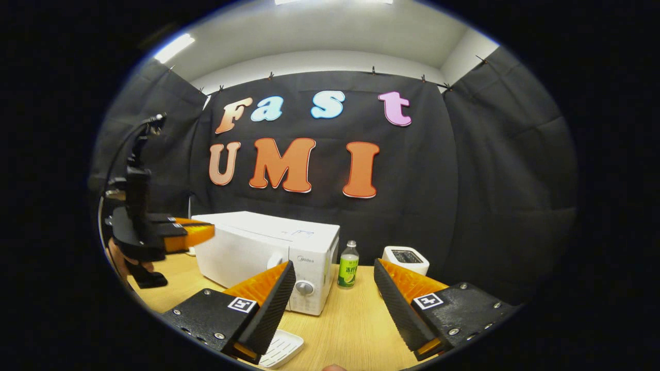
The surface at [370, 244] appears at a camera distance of 713 mm.
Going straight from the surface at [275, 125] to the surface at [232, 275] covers 819 mm.
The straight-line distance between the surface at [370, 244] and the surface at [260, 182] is 649 mm.
